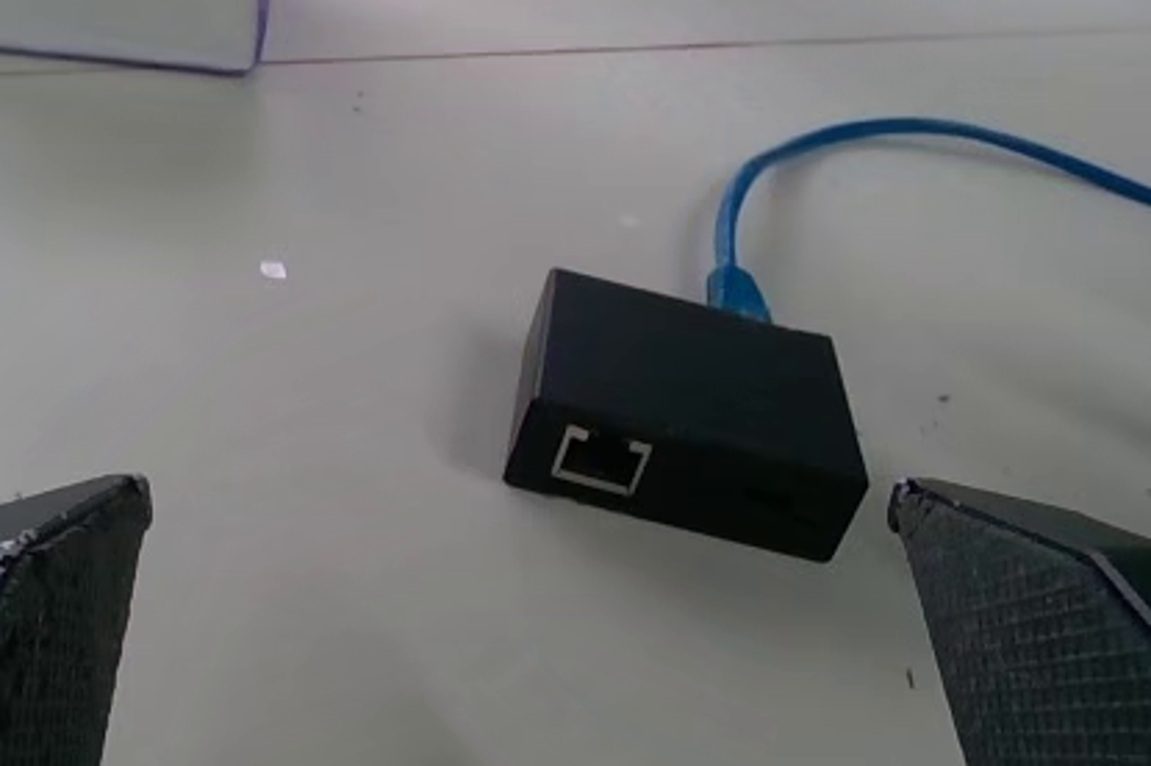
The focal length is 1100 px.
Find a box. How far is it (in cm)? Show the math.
Position in the image: (683, 414)
Edge pixels: (523, 374), (862, 459)
Size in the image = √((862 - 523)² + (459 - 374)²) = 349 px
True size ≈ 5.7 cm
Distance from the camera = focal length × true size / size in the image = 1100 × 5.7 / 349 = 18.0 cm
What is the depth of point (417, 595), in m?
0.16
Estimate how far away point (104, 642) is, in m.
0.09
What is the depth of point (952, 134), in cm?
35.3
